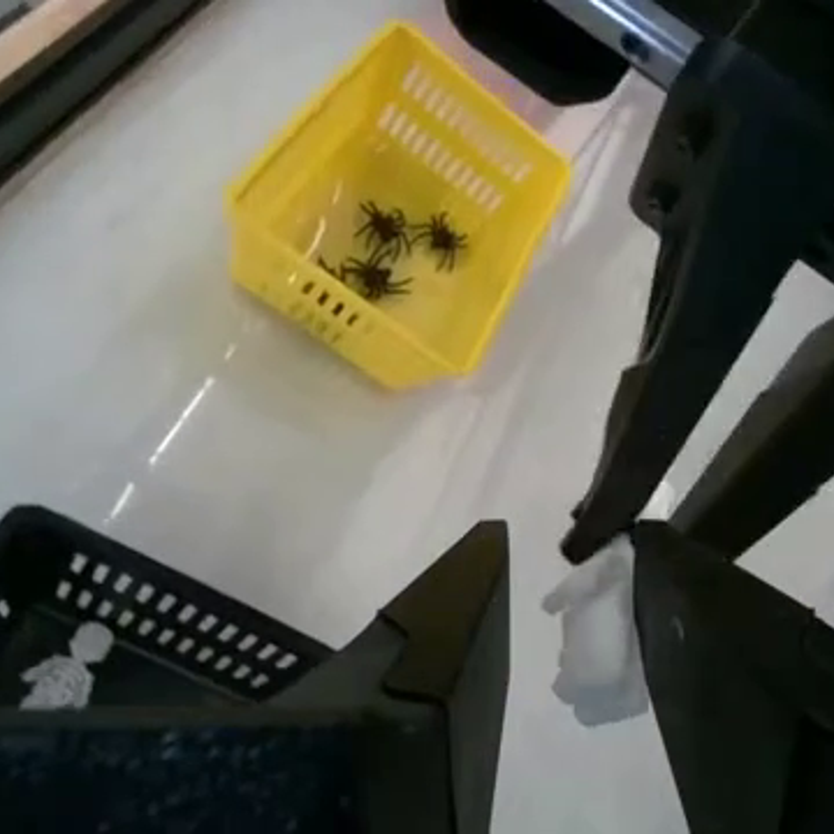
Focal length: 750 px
TCP delta to the yellow basket at pixel (404, 140) (centimeters; positive means right and down and forward) = -6.5, -6.1, 31.7
L/R of the black basket at pixel (205, 652) w.r.t. gripper = left
gripper advance needed to reach the black basket at pixel (205, 652) (centimeters) = 11.0
